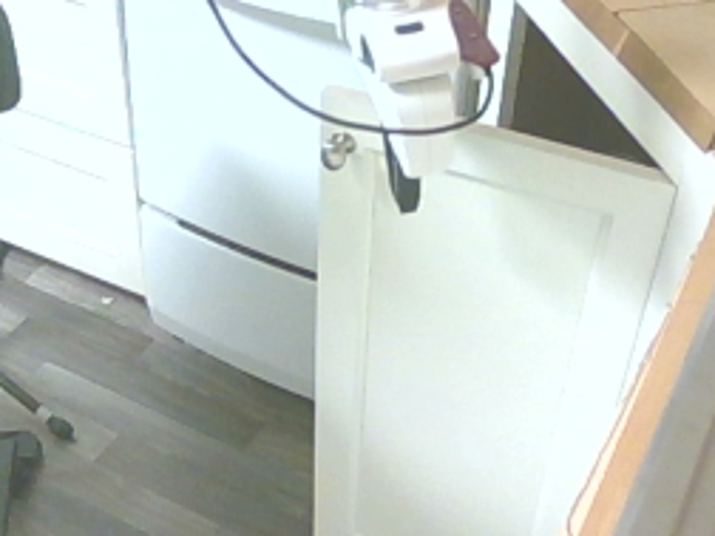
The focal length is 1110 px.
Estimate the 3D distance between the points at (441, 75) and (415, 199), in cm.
17.6
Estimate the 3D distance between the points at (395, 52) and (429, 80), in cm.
3.4
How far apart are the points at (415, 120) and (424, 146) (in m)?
0.02
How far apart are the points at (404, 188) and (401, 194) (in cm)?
0.7
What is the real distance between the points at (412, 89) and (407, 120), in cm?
2.3
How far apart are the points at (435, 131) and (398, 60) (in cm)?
6.2
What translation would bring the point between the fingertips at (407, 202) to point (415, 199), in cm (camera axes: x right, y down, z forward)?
0.7, -0.2, -1.3
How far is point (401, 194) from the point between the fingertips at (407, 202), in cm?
2.4
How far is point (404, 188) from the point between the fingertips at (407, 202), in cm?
2.9
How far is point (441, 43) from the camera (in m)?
0.80
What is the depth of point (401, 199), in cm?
96.2
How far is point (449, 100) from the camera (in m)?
0.81
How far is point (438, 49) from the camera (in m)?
0.80
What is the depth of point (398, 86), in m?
0.81
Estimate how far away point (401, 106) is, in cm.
80.8
